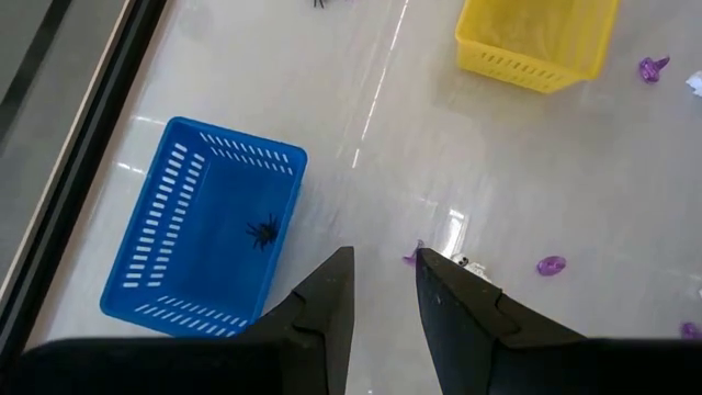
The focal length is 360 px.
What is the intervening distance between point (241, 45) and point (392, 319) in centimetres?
29.1

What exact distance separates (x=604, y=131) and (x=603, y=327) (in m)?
0.170

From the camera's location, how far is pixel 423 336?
293 millimetres

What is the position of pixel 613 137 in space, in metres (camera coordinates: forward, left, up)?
(0.314, -0.232, 0.057)

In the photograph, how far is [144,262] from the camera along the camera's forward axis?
277 mm

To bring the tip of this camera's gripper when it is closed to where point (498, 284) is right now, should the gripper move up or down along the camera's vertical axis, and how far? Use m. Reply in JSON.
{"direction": "down", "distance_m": 0.051}

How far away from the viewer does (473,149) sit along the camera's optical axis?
1.041ft

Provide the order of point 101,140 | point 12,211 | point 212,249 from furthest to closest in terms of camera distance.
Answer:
1. point 12,211
2. point 101,140
3. point 212,249

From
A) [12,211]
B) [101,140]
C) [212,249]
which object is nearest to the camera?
[212,249]

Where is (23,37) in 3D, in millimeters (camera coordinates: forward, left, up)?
(1341, 1257, 620)

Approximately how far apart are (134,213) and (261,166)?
10.3 cm

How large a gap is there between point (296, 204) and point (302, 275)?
0.062m

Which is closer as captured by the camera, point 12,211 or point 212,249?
point 212,249

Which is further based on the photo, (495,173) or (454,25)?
(454,25)

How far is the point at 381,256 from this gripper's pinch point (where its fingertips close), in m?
0.198

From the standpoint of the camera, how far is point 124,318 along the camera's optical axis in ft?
0.805

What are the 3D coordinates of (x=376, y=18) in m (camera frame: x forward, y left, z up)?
(0.343, -0.022, 0.177)

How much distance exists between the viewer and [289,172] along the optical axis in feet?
0.999

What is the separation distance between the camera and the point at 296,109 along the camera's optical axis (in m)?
0.331

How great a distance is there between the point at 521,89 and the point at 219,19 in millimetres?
298

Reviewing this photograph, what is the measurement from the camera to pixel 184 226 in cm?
30.8

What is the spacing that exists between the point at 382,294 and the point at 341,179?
0.347ft

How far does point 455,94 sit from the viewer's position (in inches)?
12.85

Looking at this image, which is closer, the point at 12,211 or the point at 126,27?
the point at 126,27

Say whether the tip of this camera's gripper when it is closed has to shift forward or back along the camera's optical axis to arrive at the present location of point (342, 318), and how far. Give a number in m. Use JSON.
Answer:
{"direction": "back", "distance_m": 0.034}

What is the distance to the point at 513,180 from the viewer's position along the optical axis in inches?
12.25

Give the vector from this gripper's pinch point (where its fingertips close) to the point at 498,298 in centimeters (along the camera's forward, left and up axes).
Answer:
(-3.8, -1.9, -0.1)
